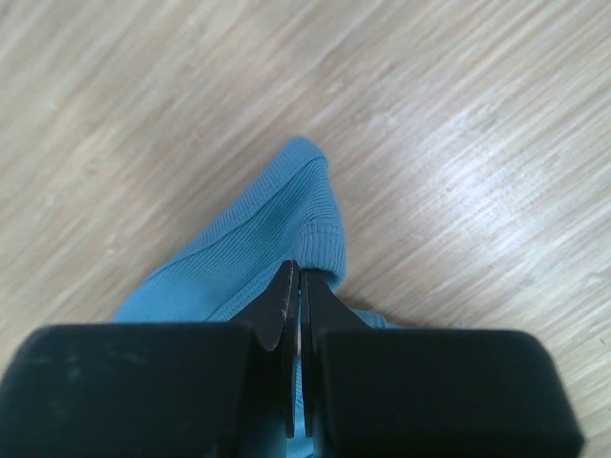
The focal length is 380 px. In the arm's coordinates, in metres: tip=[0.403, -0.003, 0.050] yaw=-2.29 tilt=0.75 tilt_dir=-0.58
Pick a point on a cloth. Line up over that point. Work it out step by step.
Cloth: pixel (284, 218)
Where the gripper would land: (299, 273)
Offset right in the picture ≈ -0.012 m
Offset up in the picture ≈ 0.019 m
Picture right, in the arm's axes = (cos(yaw), sin(yaw)) = (cos(-2.29), sin(-2.29)) = (-0.659, -0.752)
Picture up, in the arm's axes = (-sin(yaw), cos(yaw)) = (0.752, -0.659)
Move = offset right × picture right + offset up × picture up = -0.012 × (-0.659, -0.752) + 0.019 × (0.752, -0.659) = (0.022, -0.003) m
Goal = tip + move = (0.403, -0.003) + (0.022, -0.003) = (0.425, -0.006) m
Distance to move = √(0.022² + (-0.003)²) = 0.022 m
Lined up before the move (within 0.02 m)? 0.022 ≥ 0.02, so no
